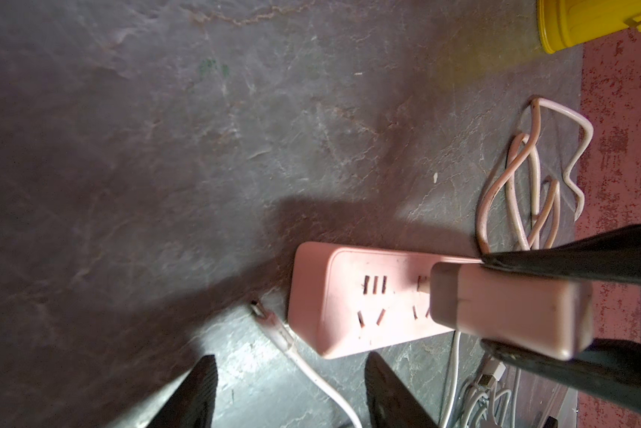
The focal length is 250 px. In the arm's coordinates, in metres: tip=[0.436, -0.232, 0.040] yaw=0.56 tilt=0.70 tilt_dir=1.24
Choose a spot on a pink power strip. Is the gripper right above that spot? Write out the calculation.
Pink power strip: at (359, 307)
Spot straight below the gripper: (260, 336)
Offset right in the image ≈ 0.033 m
Offset up in the image ≈ 0.015 m
Image right, in the arm's axes = (cos(yaw), sin(yaw)) = (cos(0.56), sin(0.56)) = (0.847, 0.531)
Image up, in the arm's axes = (-sin(yaw), cos(yaw)) = (-0.531, 0.847)
Move = offset right × image right + offset up × image up = 0.033 × (0.847, 0.531) + 0.015 × (-0.531, 0.847) = (0.020, 0.030) m
New position = tip + move = (0.436, -0.232) + (0.020, 0.030) = (0.456, -0.202) m
Distance to move = √(0.020² + 0.030²) = 0.036 m
Lined up (within 0.02 m)? 0.036 ≥ 0.02, so no
